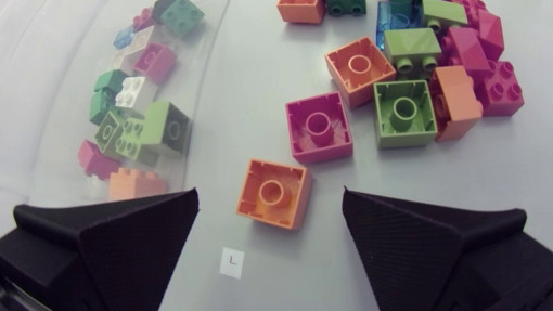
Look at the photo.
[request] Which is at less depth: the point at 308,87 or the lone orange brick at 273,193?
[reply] The lone orange brick at 273,193
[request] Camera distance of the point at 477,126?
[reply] 0.115 meters
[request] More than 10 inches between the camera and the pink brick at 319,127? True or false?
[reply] False
